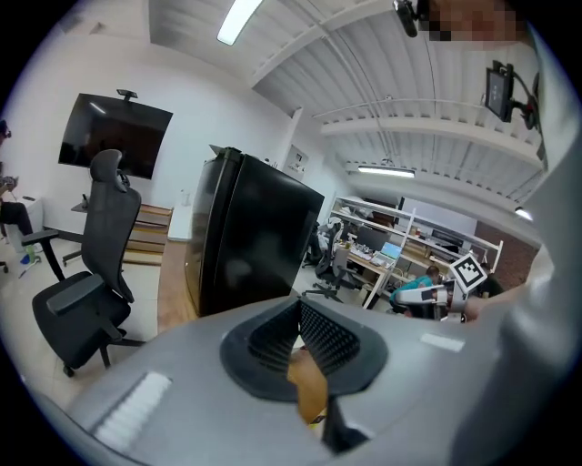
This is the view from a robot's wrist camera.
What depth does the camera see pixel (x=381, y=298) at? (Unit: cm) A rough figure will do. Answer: I'd say 244 cm.
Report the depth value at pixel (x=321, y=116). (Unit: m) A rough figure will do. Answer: 2.04 m.
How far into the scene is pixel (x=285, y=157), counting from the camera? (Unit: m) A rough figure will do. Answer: That's 2.04 m.
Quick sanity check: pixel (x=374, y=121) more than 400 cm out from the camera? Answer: No
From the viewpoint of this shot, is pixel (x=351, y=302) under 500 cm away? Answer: Yes
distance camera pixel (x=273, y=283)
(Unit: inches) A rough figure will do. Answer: It's 19 in away.
